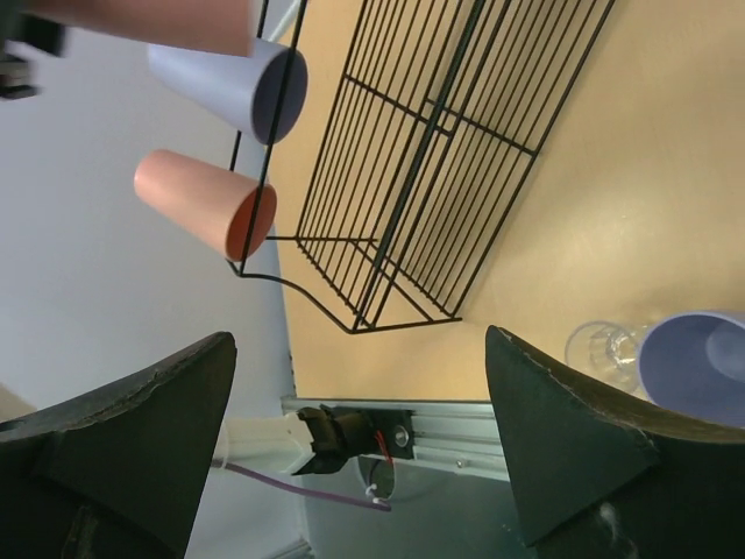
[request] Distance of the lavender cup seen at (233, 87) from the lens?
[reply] 0.377 metres
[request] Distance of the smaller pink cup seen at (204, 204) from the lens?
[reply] 0.431 metres
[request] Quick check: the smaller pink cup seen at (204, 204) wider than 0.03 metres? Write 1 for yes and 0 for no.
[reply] 1
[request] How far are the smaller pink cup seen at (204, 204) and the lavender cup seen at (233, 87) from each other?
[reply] 0.111 metres
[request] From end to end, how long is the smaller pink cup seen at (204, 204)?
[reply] 0.139 metres
